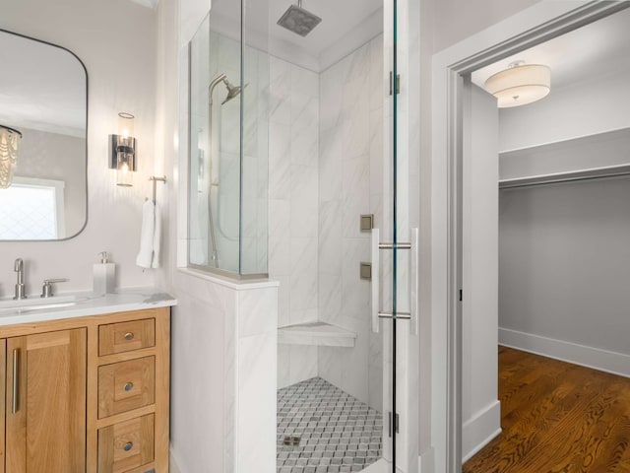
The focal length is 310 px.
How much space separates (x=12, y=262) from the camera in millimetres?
1708

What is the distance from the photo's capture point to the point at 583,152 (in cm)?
274

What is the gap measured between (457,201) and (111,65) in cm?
225

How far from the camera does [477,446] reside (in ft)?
6.19

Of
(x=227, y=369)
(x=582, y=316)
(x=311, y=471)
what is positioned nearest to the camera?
(x=227, y=369)

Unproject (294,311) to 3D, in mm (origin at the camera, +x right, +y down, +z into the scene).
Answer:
(-166, 620, 2592)

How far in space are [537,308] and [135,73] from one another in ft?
14.4

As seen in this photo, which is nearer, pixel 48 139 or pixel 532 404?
pixel 48 139

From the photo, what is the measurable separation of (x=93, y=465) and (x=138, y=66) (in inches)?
90.8

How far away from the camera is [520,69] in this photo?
2062 millimetres

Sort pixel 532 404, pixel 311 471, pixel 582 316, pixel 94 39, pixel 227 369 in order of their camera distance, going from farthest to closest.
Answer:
1. pixel 582 316
2. pixel 532 404
3. pixel 94 39
4. pixel 311 471
5. pixel 227 369

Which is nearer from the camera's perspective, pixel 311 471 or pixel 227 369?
pixel 227 369

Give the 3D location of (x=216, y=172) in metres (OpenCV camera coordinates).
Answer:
(-0.44, -0.28, 1.41)

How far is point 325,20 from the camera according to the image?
87.7 inches

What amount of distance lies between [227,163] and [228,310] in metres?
0.59

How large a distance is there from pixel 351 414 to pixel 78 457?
60.8 inches

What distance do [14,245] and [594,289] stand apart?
15.3 feet

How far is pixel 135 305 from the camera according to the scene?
1.57 m

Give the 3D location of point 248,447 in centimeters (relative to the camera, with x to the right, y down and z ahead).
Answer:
(-22, 71, 106)

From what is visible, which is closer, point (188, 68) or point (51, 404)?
point (51, 404)

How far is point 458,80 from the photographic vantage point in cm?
150

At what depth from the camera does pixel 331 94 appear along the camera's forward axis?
259 centimetres

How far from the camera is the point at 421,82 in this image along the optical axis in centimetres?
152
